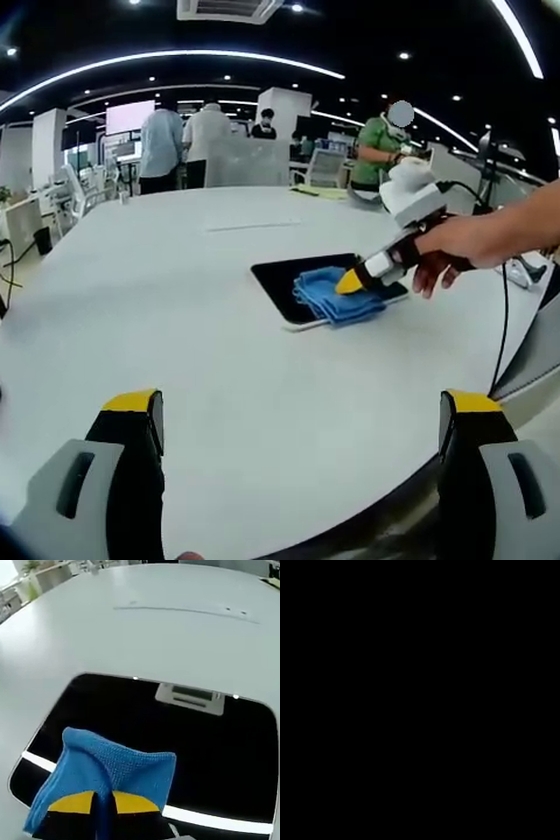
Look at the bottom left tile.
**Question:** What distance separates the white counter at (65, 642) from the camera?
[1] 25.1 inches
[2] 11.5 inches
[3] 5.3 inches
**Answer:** 2

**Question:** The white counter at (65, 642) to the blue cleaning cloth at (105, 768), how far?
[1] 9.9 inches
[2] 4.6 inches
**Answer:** 1

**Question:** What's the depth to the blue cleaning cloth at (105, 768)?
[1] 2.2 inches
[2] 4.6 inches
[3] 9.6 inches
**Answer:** 2

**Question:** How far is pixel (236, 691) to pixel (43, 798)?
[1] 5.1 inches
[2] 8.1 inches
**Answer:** 2

